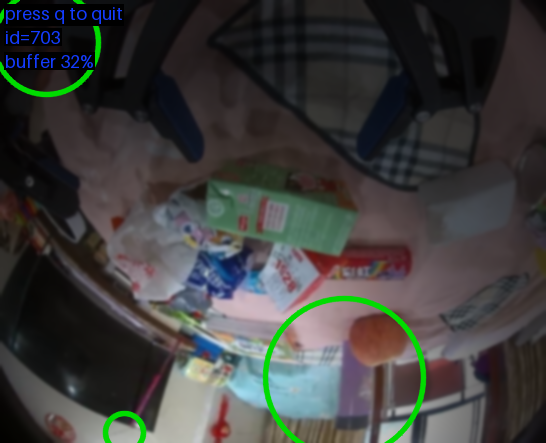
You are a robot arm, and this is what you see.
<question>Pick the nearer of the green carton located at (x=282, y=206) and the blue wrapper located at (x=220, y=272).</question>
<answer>the green carton</answer>
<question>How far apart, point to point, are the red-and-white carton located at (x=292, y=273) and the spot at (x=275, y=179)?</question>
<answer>7.8 cm</answer>
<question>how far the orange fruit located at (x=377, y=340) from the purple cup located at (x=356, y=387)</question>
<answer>13.7 cm</answer>
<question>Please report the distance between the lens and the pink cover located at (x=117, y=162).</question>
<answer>16.9 cm</answer>
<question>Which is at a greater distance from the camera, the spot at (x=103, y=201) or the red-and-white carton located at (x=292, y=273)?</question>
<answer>the spot at (x=103, y=201)</answer>
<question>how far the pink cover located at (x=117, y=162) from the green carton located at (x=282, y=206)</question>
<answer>18.2 cm</answer>
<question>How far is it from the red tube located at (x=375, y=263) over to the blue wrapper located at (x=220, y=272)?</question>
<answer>13.3 cm</answer>
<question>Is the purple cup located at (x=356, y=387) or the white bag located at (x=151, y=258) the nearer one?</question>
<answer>the white bag</answer>
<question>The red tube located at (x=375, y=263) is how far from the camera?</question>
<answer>16.4 cm</answer>
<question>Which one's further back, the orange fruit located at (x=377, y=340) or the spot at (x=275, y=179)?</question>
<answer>the orange fruit located at (x=377, y=340)</answer>
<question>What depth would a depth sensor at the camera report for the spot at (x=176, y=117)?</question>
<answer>7.6 cm</answer>
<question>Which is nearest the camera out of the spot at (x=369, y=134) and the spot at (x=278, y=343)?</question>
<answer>the spot at (x=369, y=134)</answer>
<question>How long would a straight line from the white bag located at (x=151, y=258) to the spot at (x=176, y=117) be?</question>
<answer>11.9 cm</answer>
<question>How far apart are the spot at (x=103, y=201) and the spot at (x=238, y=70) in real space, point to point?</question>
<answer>24.3 cm</answer>
